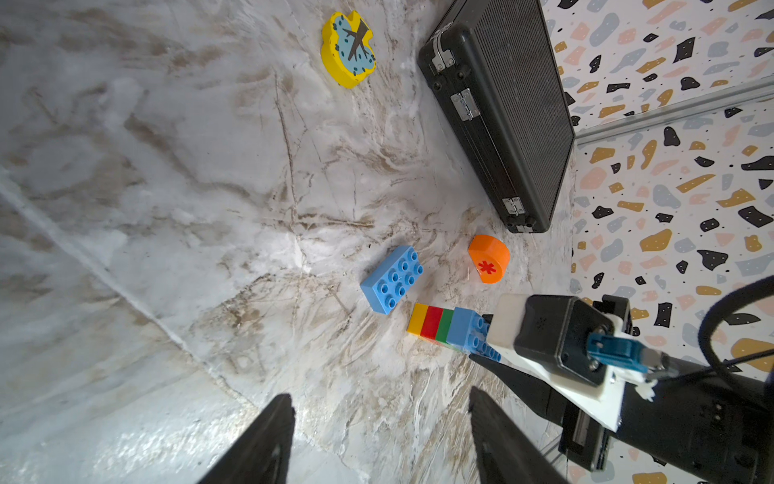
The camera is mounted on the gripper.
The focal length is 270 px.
How far must you still advance to be level with the black case at (498, 109)?
Answer:
The forward offset of the black case at (498, 109) from the gripper's fingertips along the gripper's pointing direction is 27.7 centimetres.
What about the red asterisk at (488, 267), within 60 centimetres of the jaw tips?
Answer:
Yes
What about the loose blue brick at (392, 279), within 10 centimetres of the jaw tips?
Answer:
No
